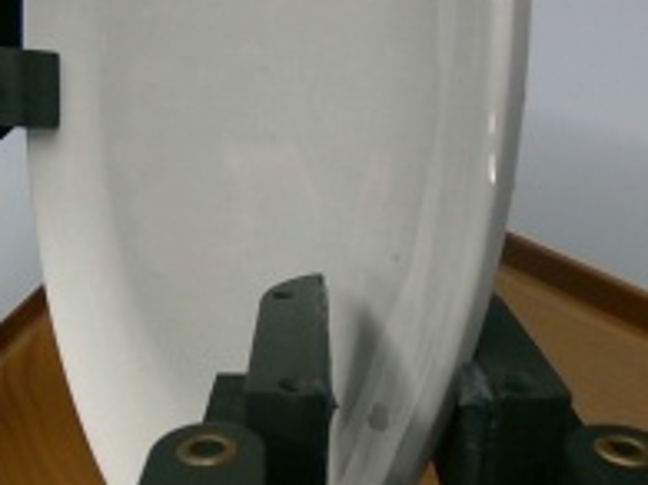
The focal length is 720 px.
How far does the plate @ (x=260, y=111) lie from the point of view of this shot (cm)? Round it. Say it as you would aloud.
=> fifteen centimetres
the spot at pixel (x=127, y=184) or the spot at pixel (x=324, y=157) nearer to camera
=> the spot at pixel (x=324, y=157)
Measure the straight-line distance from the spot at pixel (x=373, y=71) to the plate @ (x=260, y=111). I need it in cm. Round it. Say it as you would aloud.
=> five centimetres
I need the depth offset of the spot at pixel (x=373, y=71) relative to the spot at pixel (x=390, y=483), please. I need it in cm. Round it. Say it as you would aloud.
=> two centimetres
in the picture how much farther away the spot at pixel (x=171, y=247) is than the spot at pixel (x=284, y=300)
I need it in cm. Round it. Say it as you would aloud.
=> nine centimetres
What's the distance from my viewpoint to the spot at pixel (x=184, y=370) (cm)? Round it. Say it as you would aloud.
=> eighteen centimetres
